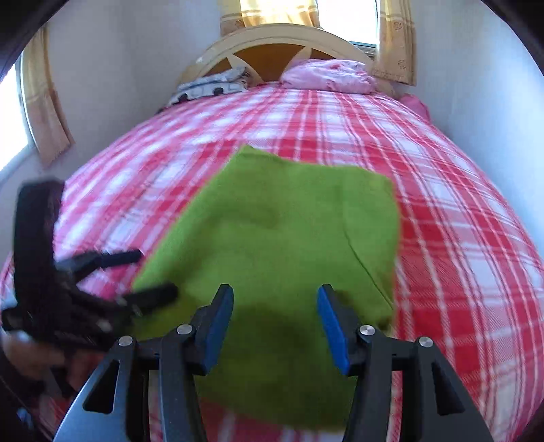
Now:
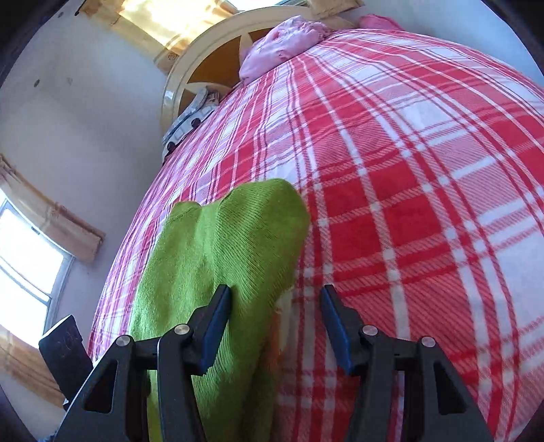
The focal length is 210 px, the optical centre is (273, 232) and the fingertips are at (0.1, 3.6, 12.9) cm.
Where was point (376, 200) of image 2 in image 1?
[416, 217]
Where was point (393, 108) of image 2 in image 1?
[426, 179]
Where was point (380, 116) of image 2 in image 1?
[418, 179]
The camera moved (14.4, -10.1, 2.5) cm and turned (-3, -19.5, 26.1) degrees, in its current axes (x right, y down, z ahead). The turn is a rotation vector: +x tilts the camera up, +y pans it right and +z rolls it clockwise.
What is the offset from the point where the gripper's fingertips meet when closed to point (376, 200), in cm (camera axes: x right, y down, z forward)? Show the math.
Match in image 1: (416, 217)
Lens distortion: too large to triangulate
Estimated depth: about 12.4 cm
Right of the camera: about 6.7 cm
Down from the camera: about -2.1 cm
Offset = (right, down, depth) - fingertips = (6.7, -2.1, 12.4) - (0.1, 3.6, 12.9) = (6.6, -5.7, -0.5) cm
Would the fingertips close on that exact spot? no
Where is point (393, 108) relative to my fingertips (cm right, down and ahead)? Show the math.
Match in image 1: (426, 179)
Lens distortion: too large to triangulate
Estimated depth: about 15.2 cm
Right of the camera: about 11.6 cm
Down from the camera: about -12.1 cm
Offset = (right, down, depth) - fingertips = (11.6, -12.1, 15.2) - (0.1, 3.6, 12.9) = (11.5, -15.7, 2.3) cm
Would the fingertips close on that exact spot? no
